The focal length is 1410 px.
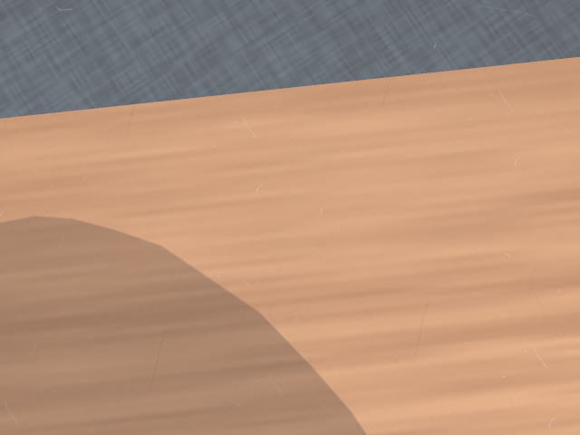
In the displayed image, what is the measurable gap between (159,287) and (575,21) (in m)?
0.391

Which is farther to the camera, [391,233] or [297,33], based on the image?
[297,33]

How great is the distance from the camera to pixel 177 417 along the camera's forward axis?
283 millimetres

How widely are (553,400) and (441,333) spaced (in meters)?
0.026

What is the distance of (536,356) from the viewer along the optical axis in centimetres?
28.4

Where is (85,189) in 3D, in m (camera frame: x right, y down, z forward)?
(-0.042, -0.006, 0.290)

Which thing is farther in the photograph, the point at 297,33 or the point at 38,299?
the point at 297,33

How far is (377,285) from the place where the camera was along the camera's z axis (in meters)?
0.286

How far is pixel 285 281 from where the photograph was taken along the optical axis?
0.287m

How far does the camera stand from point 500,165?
290mm

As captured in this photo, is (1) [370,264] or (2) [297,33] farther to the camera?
(2) [297,33]

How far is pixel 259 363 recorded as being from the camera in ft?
0.932

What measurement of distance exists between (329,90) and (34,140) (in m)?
0.062

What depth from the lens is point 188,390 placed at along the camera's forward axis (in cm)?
28.3

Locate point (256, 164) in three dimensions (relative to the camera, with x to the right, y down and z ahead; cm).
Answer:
(-0.7, -1.1, 29.0)

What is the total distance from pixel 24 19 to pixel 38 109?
42 mm

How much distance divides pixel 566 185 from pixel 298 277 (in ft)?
0.190

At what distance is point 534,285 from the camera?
0.938 ft

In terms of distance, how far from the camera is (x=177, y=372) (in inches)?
11.18

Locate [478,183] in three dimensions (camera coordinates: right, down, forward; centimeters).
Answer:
(3.9, -0.7, 28.9)

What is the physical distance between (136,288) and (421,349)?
5.9cm
